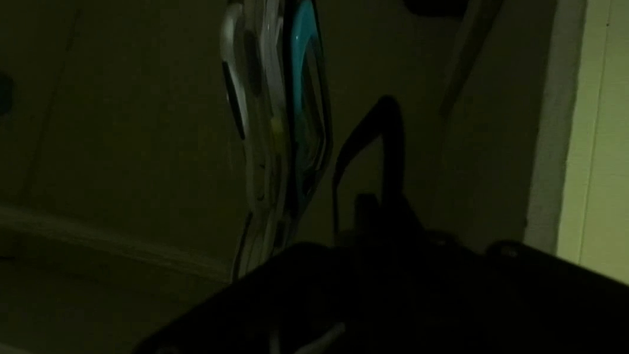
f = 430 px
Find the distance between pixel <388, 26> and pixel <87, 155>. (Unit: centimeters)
About 68.7 centimeters, straight-line.
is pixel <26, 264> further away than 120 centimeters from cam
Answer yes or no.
no
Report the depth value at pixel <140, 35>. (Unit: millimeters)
Estimated at 946 millimeters.
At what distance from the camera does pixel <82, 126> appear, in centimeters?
Estimated at 93.7 centimeters.
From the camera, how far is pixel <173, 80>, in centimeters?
Looks like 92.1 centimeters.
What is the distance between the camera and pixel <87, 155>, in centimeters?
Maybe 92.7 centimeters.
